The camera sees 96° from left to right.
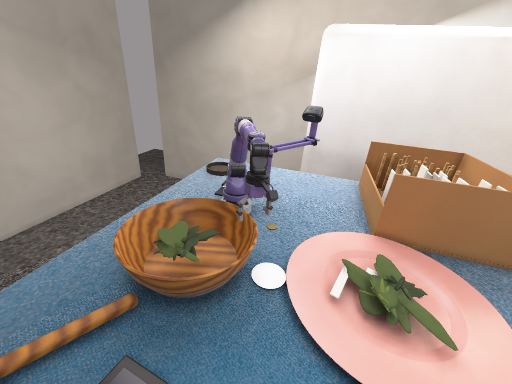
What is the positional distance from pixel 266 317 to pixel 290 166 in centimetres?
223.5

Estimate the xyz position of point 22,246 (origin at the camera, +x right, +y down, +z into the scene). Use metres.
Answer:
(-1.842, 0.430, 1.828)

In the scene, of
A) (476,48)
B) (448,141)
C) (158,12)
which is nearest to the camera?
(476,48)

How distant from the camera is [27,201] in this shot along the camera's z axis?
6.519 ft

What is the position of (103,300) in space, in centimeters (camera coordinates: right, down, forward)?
(-40.9, 29.1, 62.1)

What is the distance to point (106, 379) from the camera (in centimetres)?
45.6

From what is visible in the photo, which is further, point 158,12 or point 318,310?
point 158,12

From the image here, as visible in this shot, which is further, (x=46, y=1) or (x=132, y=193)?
(x=132, y=193)

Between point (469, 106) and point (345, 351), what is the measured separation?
1759mm

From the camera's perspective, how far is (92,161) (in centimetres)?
249.2

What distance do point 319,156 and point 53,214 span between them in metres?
2.520

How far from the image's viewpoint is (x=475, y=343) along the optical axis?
0.570 m

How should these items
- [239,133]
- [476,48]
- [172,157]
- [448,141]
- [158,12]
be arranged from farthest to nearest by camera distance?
[172,157] > [158,12] > [448,141] > [476,48] > [239,133]

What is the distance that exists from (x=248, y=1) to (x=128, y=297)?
2637mm

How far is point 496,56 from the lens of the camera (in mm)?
1358

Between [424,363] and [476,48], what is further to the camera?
[476,48]

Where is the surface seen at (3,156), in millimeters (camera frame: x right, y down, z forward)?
(-1939, -273, 1780)

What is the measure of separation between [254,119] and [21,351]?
8.151 ft

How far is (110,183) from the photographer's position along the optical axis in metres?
2.766

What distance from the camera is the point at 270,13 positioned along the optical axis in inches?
86.07

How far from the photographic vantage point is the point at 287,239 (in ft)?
3.036

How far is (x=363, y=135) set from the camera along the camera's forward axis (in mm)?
1725

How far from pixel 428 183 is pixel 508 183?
0.420 metres
